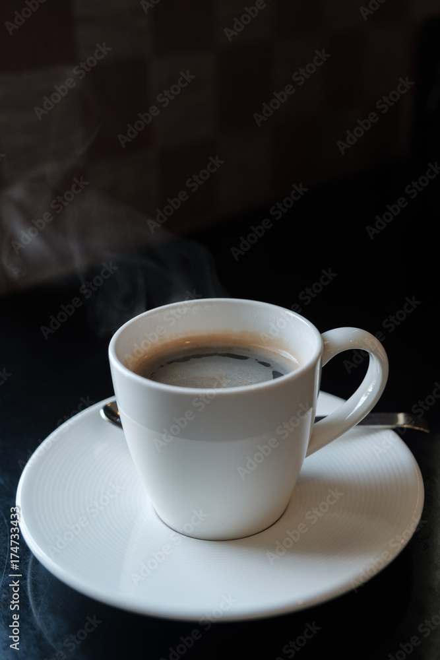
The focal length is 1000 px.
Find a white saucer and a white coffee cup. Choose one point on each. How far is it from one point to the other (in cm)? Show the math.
White saucer: at (215, 571), depth ≈ 34.6 cm
White coffee cup: at (231, 425), depth ≈ 34.5 cm
Difference in the image plane ≈ 5.1 cm
Depth difference = 34.6 − 34.5 = 0.1 cm
Distance = √(difference in the image plane² + depth difference²) = √(5.1² + 0.1²) = 5.1 cm
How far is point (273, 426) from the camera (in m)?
0.351
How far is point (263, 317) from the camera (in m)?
0.413
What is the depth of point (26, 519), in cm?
36.2
